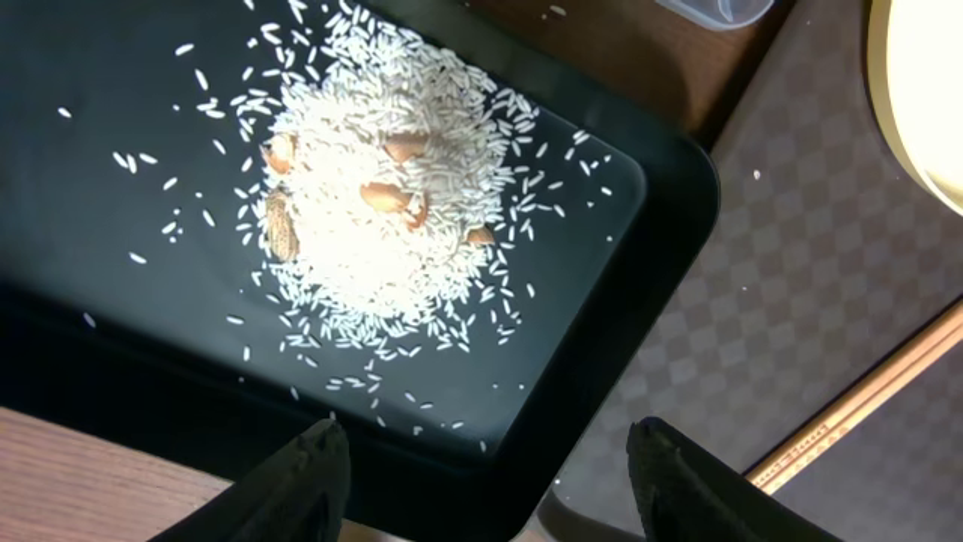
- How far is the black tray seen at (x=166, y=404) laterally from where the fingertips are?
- Left: 5.0 inches
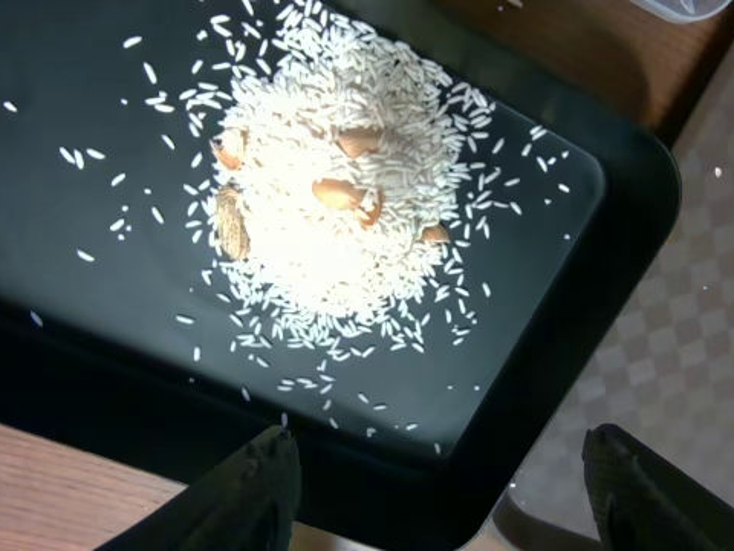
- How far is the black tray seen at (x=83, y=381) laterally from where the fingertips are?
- Left: 5.5 inches
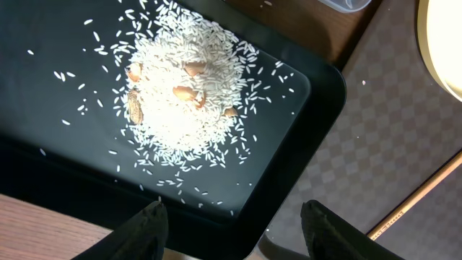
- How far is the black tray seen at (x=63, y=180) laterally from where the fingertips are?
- Left: 5.6 inches
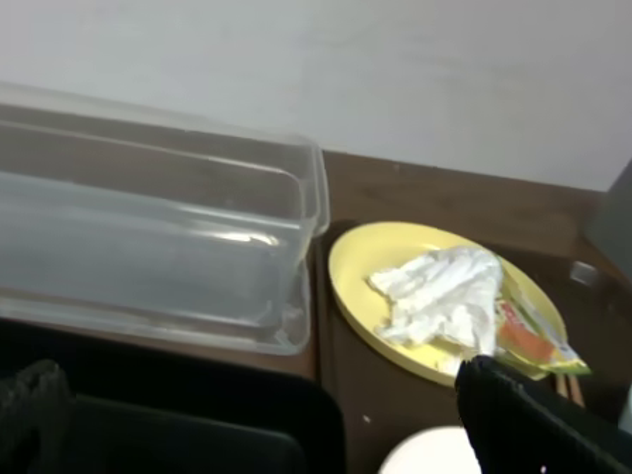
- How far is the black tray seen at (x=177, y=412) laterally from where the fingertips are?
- Left: 1.8 inches
